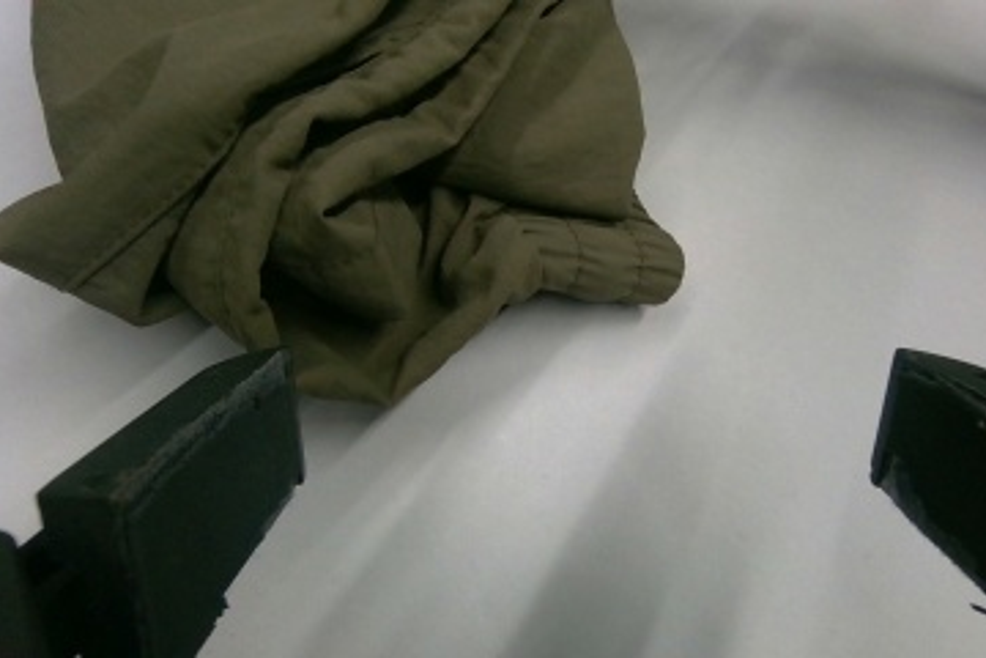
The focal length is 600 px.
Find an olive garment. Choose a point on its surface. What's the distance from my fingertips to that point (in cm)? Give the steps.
Where the fingertips would meet: pixel (588, 363), depth ≈ 11.2 cm
Olive garment: pixel (346, 163), depth ≈ 10.5 cm
Ahead = object depth − fingertip depth = 10.5 − 11.2 = -0.7 cm
Right of the fingertips ≈ -4.4 cm
Down from the fingertips ≈ -3.6 cm
Total distance = √(ahead² + right² + down²) = √((-0.7)² + (-4.4)² + (-3.6)²) = 5.7 cm
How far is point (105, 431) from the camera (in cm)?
12.6
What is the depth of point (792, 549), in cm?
13.9
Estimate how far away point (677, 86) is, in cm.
24.8
